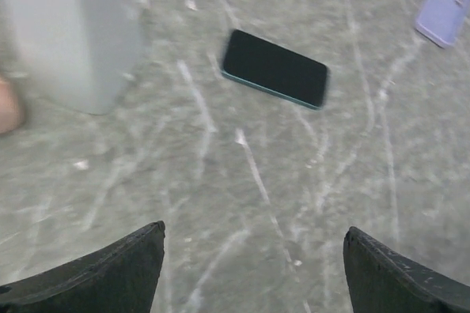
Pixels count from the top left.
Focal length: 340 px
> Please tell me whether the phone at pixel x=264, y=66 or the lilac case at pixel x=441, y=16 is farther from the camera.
the lilac case
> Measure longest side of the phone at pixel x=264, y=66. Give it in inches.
5.6 in
